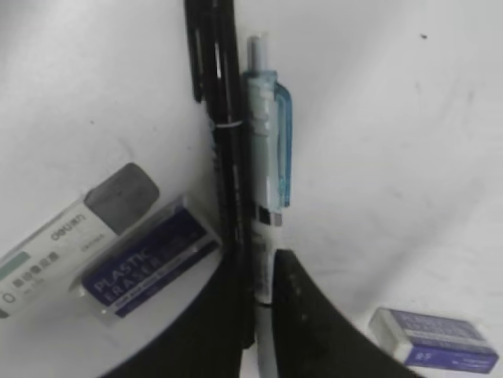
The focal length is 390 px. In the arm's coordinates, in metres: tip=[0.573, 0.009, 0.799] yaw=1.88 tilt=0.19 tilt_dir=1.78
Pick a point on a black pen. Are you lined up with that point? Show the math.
Black pen: at (223, 142)
Going straight down, the gripper lands at: (246, 245)
Gap right in the picture ~ -0.009 m
Gap up in the picture ~ 0.044 m
Picture right, in the arm's axes = (cos(yaw), sin(yaw)) = (cos(1.88), sin(1.88)) = (-0.304, 0.953)
Picture up, in the arm's axes = (-sin(yaw), cos(yaw)) = (-0.953, -0.304)
Move = gap right * picture right + gap up * picture up = -0.009 * (-0.304, 0.953) + 0.044 * (-0.953, -0.304) = (-0.039, -0.022) m
Target = tip + move = (0.573, 0.009) + (-0.039, -0.022) = (0.534, -0.013) m
Length of the move = sqrt((-0.039)**2 + (-0.022)**2) = 0.045 m
Lined up (within 0.02 m)? 0.045 >= 0.02, so no
